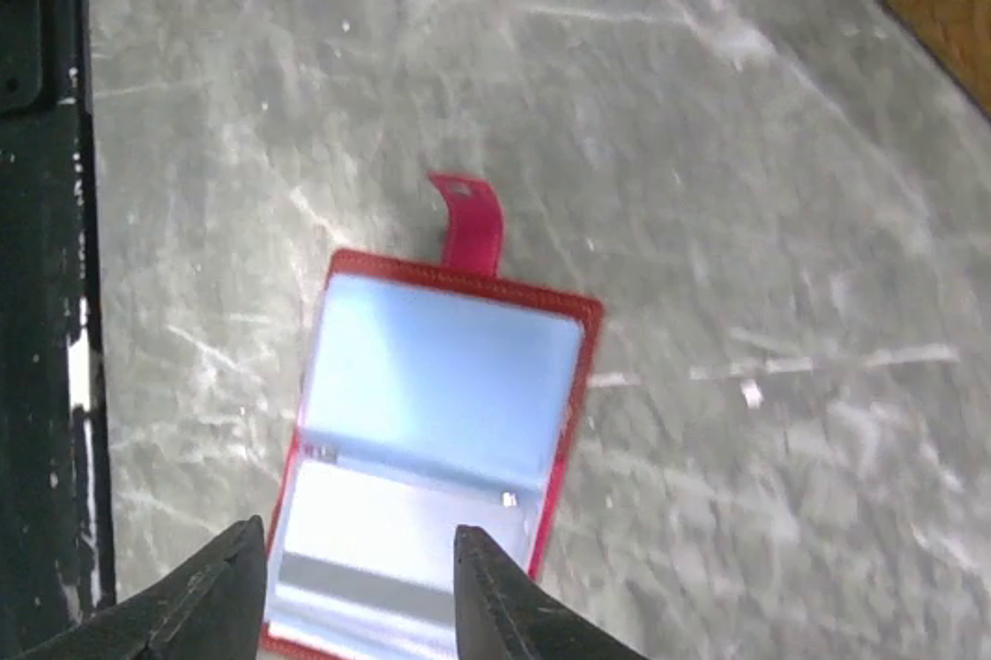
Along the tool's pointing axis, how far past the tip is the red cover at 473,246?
~16.6 cm
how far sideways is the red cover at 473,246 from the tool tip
Right: 3.7 cm
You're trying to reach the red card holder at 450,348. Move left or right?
Right
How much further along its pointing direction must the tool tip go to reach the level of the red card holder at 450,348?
~13.3 cm
